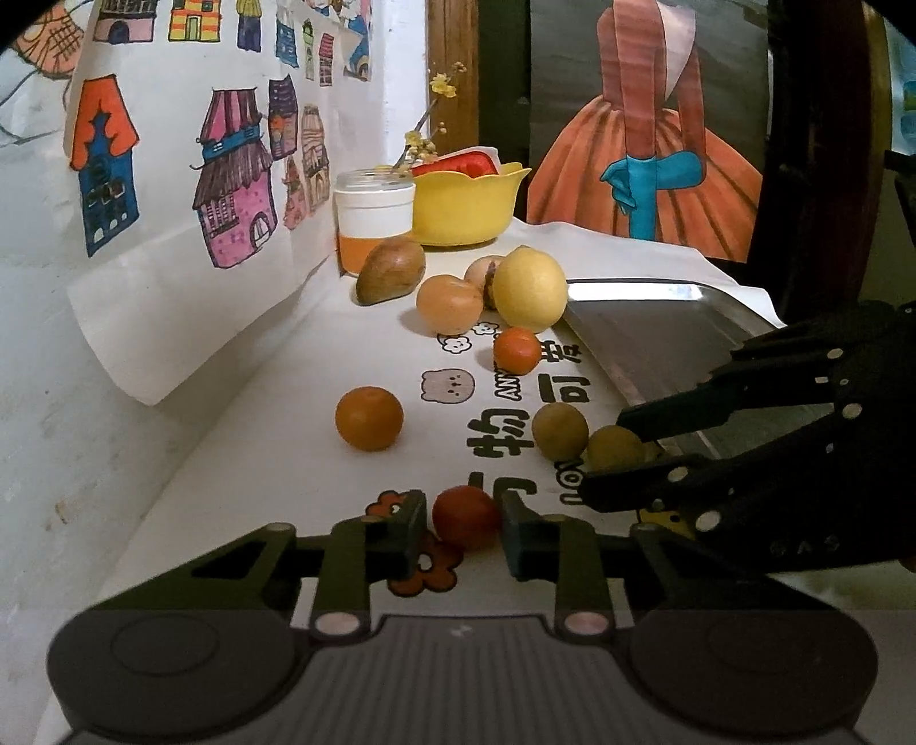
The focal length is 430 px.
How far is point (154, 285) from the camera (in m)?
0.158
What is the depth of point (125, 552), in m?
0.135
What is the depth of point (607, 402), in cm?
24.0
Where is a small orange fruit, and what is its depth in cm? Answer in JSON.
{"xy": [516, 351], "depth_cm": 25.5}
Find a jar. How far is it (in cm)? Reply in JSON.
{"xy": [374, 220], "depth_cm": 38.2}
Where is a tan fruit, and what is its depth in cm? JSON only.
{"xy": [449, 304], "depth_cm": 28.9}
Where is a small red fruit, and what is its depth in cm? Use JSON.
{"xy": [465, 516], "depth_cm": 14.9}
